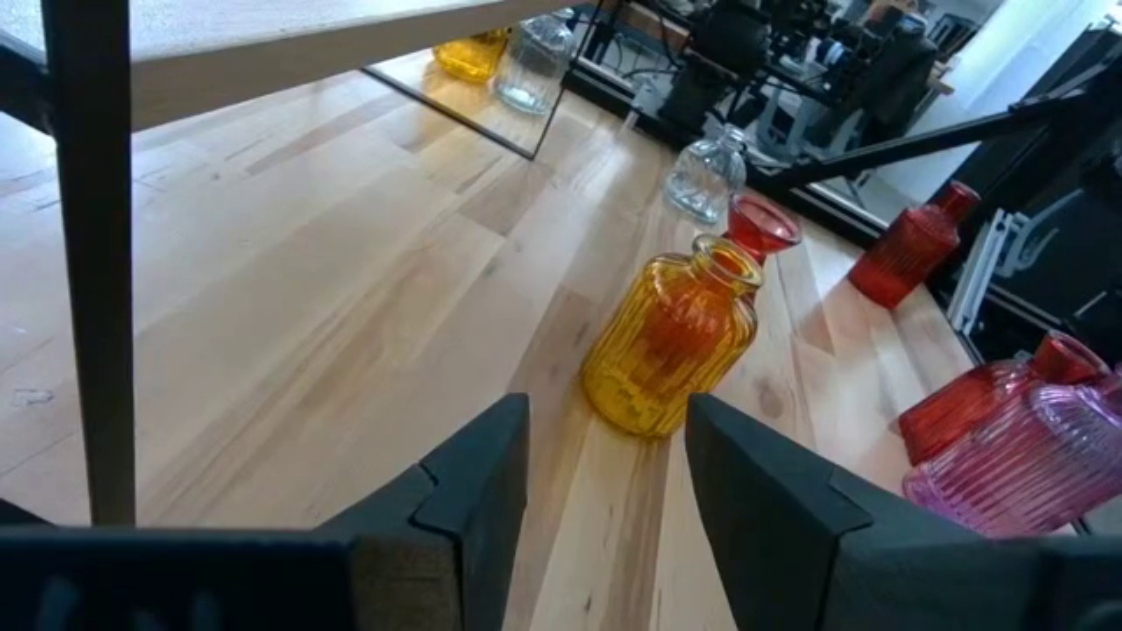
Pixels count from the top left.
Q: Would the claim 'the amber vase at pixel <675, 339> sits to the left of the red vase at pixel <917, 242> from the camera's view' be accurate?
A: yes
Q: Reading the picture as a north-up map, is the amber vase at pixel <675, 339> further north than the red vase at pixel <917, 242>?
A: no
Q: To slide the red vase at pixel <917, 242> away from the centre of the photo, which side of it should I push, left or right?
A: left
